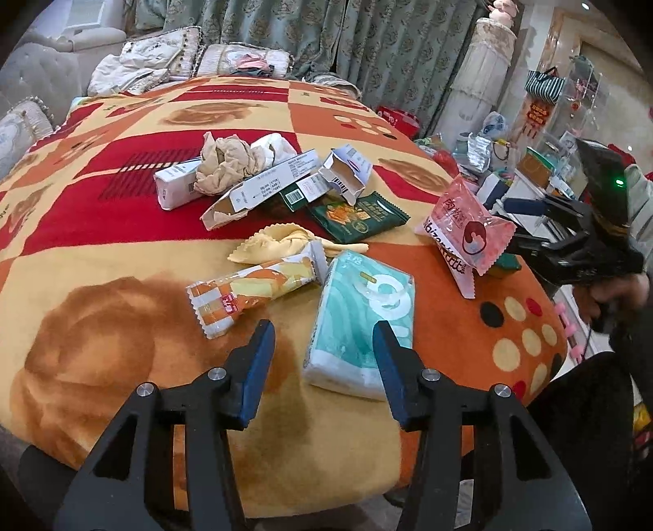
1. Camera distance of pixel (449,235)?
It's 7.5 inches away.
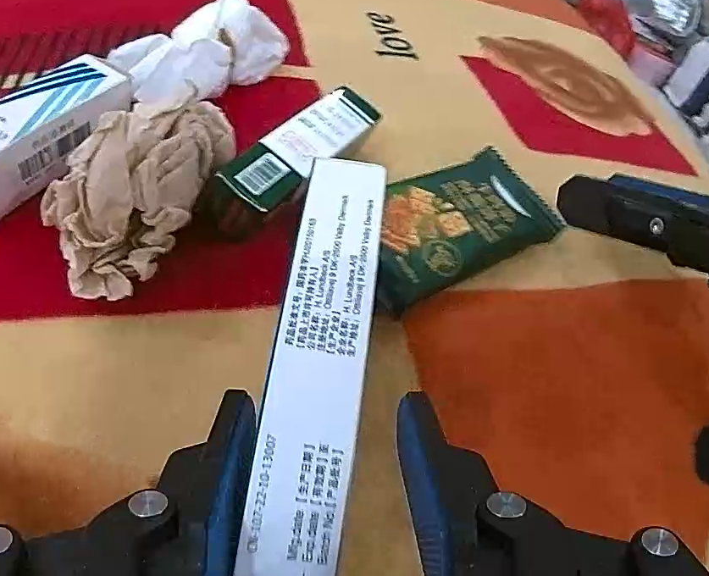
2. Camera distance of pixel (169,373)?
It's 5.5 inches away.
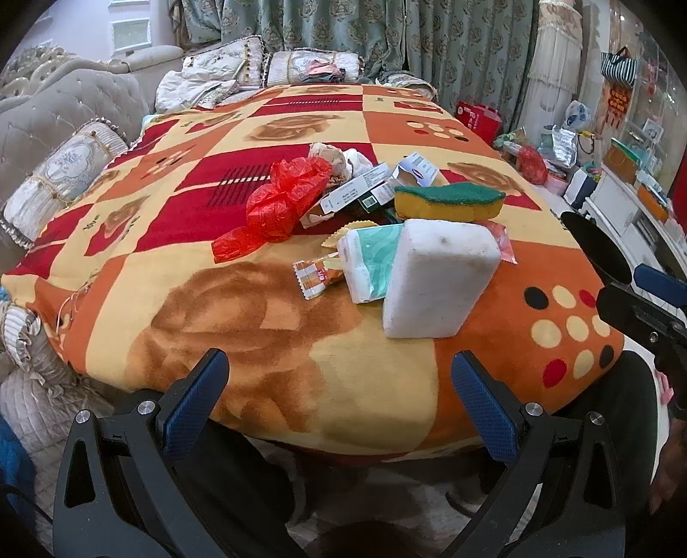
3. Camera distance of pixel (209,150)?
It's 17.3 inches away.
